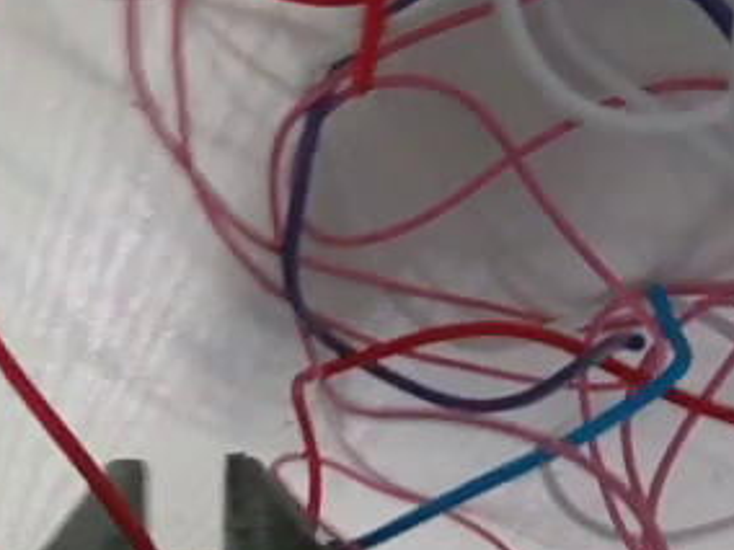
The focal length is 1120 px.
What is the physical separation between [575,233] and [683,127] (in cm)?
1.8

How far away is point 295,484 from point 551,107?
0.08 metres

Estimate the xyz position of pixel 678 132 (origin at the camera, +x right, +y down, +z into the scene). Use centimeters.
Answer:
(3.3, -1.5, 13.1)

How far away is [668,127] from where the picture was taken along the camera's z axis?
0.428ft

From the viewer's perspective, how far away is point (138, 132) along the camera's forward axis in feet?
0.47

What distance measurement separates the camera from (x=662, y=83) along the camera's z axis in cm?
12.7

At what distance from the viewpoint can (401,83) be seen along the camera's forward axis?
13.2cm

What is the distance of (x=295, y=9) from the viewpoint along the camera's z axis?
0.13 m

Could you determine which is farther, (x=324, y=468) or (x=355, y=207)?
(x=324, y=468)

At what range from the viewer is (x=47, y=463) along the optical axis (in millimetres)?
185

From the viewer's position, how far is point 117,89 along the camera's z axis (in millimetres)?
139

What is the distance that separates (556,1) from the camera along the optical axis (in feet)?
0.41

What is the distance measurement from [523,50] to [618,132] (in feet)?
0.05

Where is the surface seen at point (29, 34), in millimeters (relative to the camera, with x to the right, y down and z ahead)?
(-42, -30, 137)

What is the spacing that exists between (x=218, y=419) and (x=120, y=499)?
2.03 inches

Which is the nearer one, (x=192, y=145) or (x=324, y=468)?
(x=192, y=145)

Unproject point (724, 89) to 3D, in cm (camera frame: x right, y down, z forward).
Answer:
(3.7, -1.9, 12.7)

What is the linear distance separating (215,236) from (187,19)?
0.101 ft

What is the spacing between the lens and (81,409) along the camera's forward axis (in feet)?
0.57
